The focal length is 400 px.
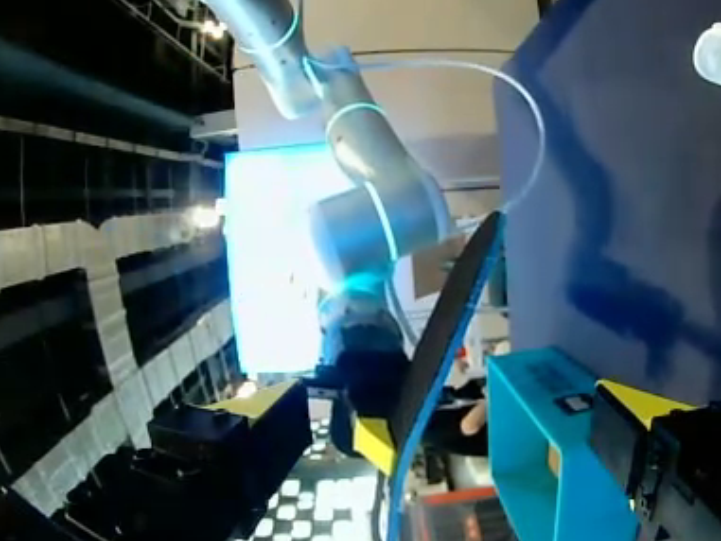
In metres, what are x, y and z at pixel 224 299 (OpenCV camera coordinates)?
(-2.578, 0.572, 7.223)

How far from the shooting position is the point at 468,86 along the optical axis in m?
1.997

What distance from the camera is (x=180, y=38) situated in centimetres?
488.9

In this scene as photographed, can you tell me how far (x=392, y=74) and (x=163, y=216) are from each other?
4.604 meters

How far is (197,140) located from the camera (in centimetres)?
588.4

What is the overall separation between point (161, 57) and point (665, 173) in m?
6.111

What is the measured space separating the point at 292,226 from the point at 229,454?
5.780 ft

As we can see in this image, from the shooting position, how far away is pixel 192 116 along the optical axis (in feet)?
18.520

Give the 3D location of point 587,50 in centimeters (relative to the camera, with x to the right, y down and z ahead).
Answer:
(32.0, -32.6, 45.2)

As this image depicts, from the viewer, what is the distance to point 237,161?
5.871ft

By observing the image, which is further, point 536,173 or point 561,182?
point 536,173

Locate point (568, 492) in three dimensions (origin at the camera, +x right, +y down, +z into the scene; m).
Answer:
(0.230, 0.277, 0.380)

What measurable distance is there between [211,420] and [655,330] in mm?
484

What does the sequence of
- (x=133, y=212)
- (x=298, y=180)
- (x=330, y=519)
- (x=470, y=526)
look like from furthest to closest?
(x=330, y=519) > (x=133, y=212) > (x=470, y=526) > (x=298, y=180)

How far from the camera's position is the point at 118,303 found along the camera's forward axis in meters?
4.616

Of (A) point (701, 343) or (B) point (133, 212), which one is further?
(B) point (133, 212)

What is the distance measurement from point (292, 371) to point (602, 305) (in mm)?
1523

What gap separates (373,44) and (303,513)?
739.1cm

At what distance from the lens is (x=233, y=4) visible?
39.0cm

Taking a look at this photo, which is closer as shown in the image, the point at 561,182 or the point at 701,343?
the point at 701,343

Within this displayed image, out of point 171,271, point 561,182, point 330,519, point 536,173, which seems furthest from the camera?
point 330,519

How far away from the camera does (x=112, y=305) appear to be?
4.503 m

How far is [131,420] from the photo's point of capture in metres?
4.713
